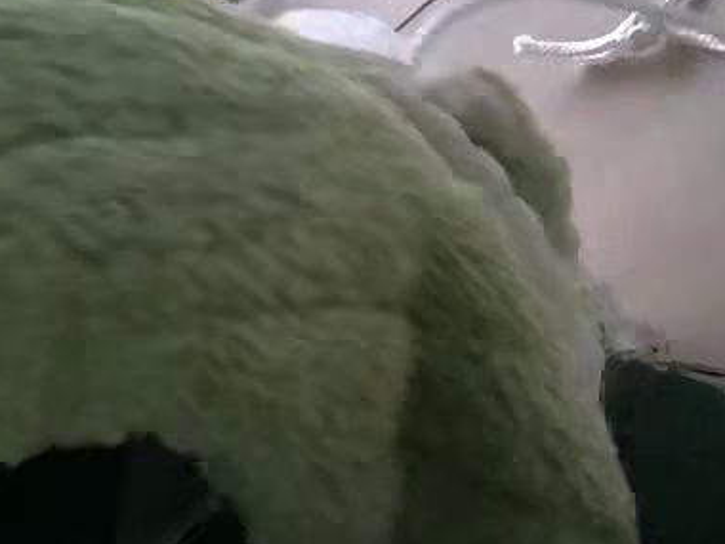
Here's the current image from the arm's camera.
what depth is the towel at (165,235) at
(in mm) Around 54 millimetres
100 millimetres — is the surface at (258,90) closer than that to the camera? Yep
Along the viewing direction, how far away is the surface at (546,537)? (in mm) Around 63 millimetres
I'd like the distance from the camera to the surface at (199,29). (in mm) Around 63 millimetres
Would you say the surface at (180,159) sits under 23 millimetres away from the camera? Nope
